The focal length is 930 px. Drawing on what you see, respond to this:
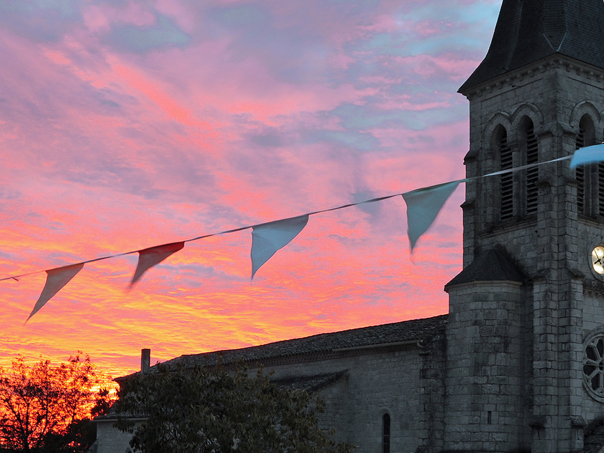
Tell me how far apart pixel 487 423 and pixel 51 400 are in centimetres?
3642

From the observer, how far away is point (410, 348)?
3019 centimetres

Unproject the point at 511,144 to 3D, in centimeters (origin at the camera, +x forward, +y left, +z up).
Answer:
(3094, -690, 270)

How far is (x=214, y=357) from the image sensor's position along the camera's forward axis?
45.4m

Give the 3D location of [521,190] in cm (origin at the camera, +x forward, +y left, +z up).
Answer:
(3072, -716, 117)

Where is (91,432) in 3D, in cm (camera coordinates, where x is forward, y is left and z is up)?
(6272, 1438, -1408)

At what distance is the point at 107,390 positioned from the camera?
37.7 m

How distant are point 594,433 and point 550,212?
267 inches

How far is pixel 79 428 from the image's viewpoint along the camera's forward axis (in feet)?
196

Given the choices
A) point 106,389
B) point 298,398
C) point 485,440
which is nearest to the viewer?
point 298,398

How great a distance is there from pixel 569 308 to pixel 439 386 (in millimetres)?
4572

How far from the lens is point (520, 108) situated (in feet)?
101

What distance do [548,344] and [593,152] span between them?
1867 cm

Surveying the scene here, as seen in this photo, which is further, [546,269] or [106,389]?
[106,389]

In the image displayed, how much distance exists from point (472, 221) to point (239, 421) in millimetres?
13806

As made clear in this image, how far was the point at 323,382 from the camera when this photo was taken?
3198cm

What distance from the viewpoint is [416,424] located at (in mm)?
29549

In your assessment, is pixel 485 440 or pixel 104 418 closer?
pixel 485 440

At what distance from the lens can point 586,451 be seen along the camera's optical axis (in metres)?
27.5

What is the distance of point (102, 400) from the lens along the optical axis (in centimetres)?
6075

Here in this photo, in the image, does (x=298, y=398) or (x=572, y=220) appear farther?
(x=572, y=220)

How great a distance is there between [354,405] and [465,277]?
6564mm

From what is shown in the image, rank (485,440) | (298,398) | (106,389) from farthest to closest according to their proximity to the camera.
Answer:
(106,389)
(485,440)
(298,398)
